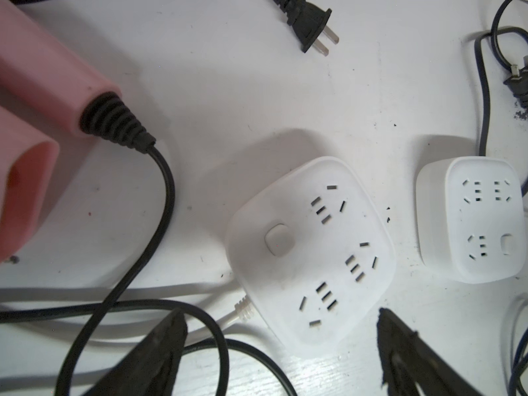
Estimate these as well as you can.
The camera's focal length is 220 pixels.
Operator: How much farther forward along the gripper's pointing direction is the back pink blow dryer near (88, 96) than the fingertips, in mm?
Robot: 52 mm
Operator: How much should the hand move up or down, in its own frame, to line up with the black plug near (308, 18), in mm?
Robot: up: 121 mm
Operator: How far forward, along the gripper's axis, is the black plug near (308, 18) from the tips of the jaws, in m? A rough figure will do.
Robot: 0.13 m
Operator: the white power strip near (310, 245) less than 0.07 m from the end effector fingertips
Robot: yes
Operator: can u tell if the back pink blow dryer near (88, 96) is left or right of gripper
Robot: left
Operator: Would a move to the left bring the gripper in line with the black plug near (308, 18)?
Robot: no
